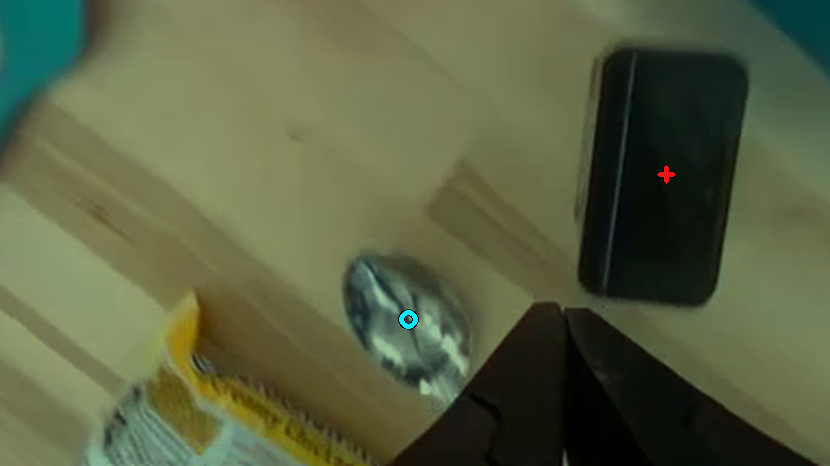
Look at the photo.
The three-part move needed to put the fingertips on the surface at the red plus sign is 1 inch right, 0 inches up and 2 inches forward.
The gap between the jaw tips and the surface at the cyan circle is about 5 inches.
